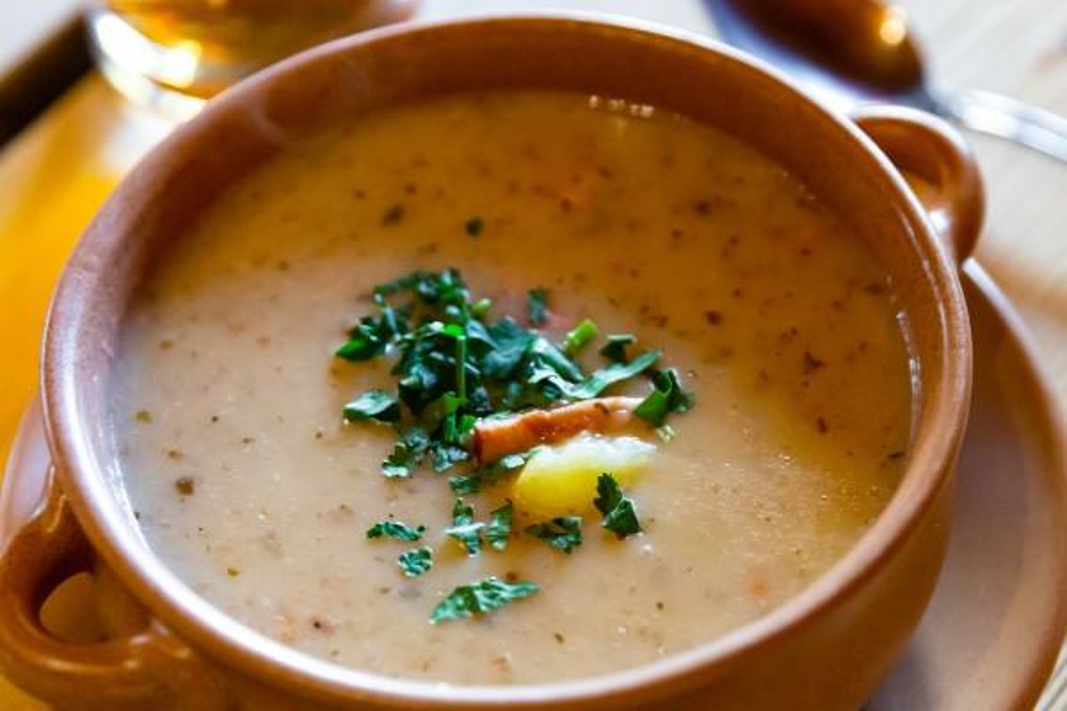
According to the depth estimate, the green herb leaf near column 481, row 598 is 29 centimetres from the camera.
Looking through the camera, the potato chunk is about 30 centimetres away.
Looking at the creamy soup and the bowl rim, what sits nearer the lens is the bowl rim.
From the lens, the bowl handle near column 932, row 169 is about 33 centimetres away.
